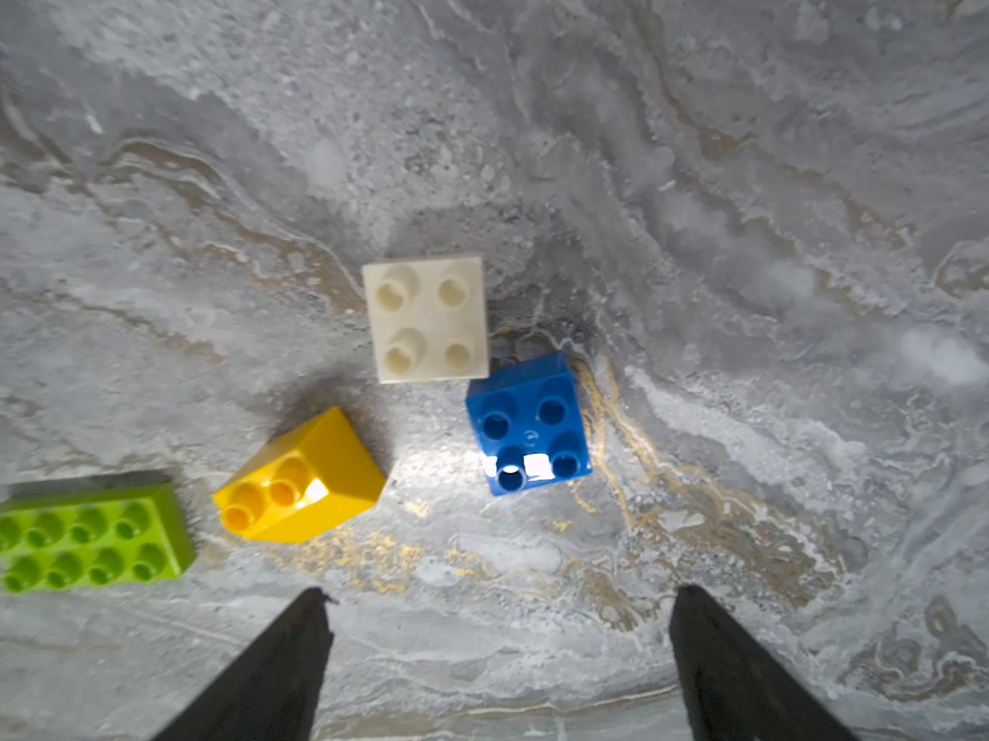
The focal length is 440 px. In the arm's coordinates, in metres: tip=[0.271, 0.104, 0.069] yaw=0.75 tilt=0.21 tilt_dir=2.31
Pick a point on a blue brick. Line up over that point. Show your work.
Blue brick: at (528, 424)
Where the gripper would land: (509, 472)
Error right in the image ~ 0.005 m
Error up in the image ~ 0.026 m
Image right, in the arm's axes = (cos(yaw), sin(yaw)) = (cos(0.75), sin(0.75)) = (0.732, 0.682)
Image up, in the arm's axes = (-sin(yaw), cos(yaw)) = (-0.682, 0.732)
Move = error right * image right + error up * image up = 0.005 * (0.732, 0.682) + 0.026 * (-0.682, 0.732) = (-0.014, 0.022) m
New position = tip + move = (0.271, 0.104) + (-0.014, 0.022) = (0.257, 0.126) m
Length of the move = sqrt((-0.014)**2 + 0.022**2) = 0.026 m
Lined up before moving (within 0.02 m)? 0.026 >= 0.02, so no
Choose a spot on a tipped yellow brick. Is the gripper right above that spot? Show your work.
Tipped yellow brick: at (300, 483)
Where the gripper would land: (509, 472)
Error right in the image ~ -0.058 m
Error up in the image ~ 0.012 m (measured parallel to the ground, though from here the point appears below the landing spot)
Image right, in the arm's axes = (cos(yaw), sin(yaw)) = (cos(0.75), sin(0.75)) = (0.732, 0.682)
Image up, in the arm's axes = (-sin(yaw), cos(yaw)) = (-0.682, 0.732)
Move = error right * image right + error up * image up = -0.058 * (0.732, 0.682) + 0.012 * (-0.682, 0.732) = (-0.051, -0.031) m
New position = tip + move = (0.271, 0.104) + (-0.051, -0.031) = (0.220, 0.073) m
Length of the move = sqrt((-0.051)**2 + (-0.031)**2) = 0.060 m
Lined up (within 0.02 m)? 0.060 >= 0.02, so no
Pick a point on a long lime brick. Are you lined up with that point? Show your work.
Long lime brick: at (87, 531)
Where the gripper would land: (509, 472)
Error right in the image ~ -0.148 m
Error up in the image ~ -0.019 m
Image right, in the arm's axes = (cos(yaw), sin(yaw)) = (cos(0.75), sin(0.75)) = (0.732, 0.682)
Image up, in the arm's axes = (-sin(yaw), cos(yaw)) = (-0.682, 0.732)
Move = error right * image right + error up * image up = -0.148 * (0.732, 0.682) + (-0.019) * (-0.682, 0.732) = (-0.095, -0.115) m
New position = tip + move = (0.271, 0.104) + (-0.095, -0.115) = (0.176, -0.011) m
Length of the move = sqrt((-0.095)**2 + (-0.115)**2) = 0.149 m
Lined up (within 0.02 m)? 0.149 >= 0.02, so no
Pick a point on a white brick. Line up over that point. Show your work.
White brick: at (426, 318)
Where the gripper would land: (509, 472)
Error right in the image ~ -0.022 m
Error up in the image ~ 0.055 m
Image right, in the arm's axes = (cos(yaw), sin(yaw)) = (cos(0.75), sin(0.75)) = (0.732, 0.682)
Image up, in the arm's axes = (-sin(yaw), cos(yaw)) = (-0.682, 0.732)
Move = error right * image right + error up * image up = -0.022 * (0.732, 0.682) + 0.055 * (-0.682, 0.732) = (-0.054, 0.025) m
New position = tip + move = (0.271, 0.104) + (-0.054, 0.025) = (0.217, 0.129) m
Length of the move = sqrt((-0.054)**2 + 0.025**2) = 0.060 m
Lined up before moving (within 0.02 m)? 0.060 >= 0.02, so no
